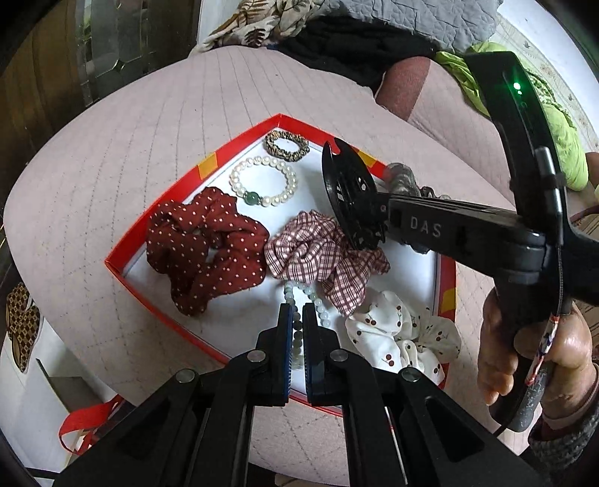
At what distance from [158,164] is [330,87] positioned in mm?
427

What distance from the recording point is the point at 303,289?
168 mm

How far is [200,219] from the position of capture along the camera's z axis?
148mm

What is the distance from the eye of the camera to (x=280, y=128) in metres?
0.278

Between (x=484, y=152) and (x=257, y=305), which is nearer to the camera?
(x=257, y=305)

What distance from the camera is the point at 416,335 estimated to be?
6.03 inches

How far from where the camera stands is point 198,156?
22.9cm

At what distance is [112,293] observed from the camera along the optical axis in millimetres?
139

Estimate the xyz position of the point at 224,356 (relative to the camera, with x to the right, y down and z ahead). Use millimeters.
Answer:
(-45, 64, 126)

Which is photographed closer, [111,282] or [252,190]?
[111,282]

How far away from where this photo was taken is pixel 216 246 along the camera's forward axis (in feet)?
0.484

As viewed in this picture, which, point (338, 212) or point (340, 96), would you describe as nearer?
point (338, 212)

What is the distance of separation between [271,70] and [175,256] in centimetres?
52.5

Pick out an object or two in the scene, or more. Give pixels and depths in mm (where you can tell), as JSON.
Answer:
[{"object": "pearl bracelet", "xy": [264, 185]}, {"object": "black hair comb", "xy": [350, 194], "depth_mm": 186}, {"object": "pale green bead bracelet", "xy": [300, 296]}, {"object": "plaid scrunchie", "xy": [318, 258], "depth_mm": 154}, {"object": "leopard-print hair tie", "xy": [286, 144]}, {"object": "red dotted scrunchie", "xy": [204, 247], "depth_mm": 140}]

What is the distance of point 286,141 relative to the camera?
26.8cm

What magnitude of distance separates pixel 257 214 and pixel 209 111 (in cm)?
22.3

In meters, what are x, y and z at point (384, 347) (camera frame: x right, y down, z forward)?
(0.054, 0.060, 0.130)

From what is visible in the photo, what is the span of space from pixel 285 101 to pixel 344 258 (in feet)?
1.105
